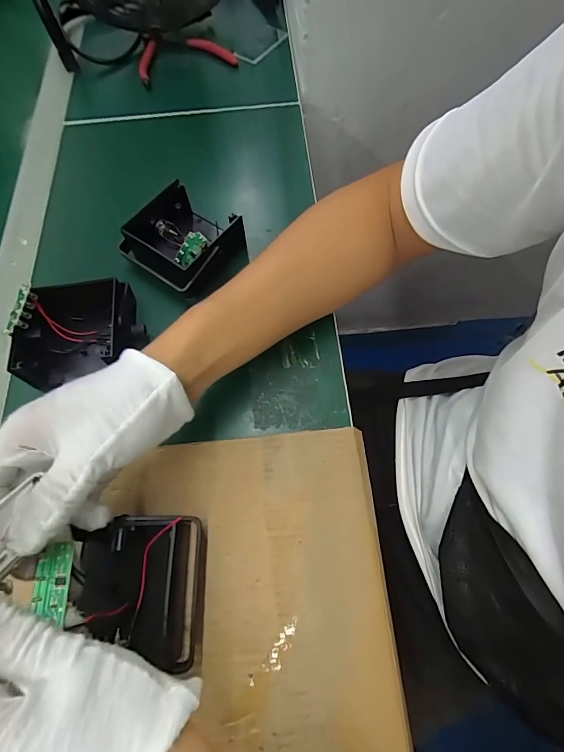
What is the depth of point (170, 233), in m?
0.35
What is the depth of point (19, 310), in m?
0.33
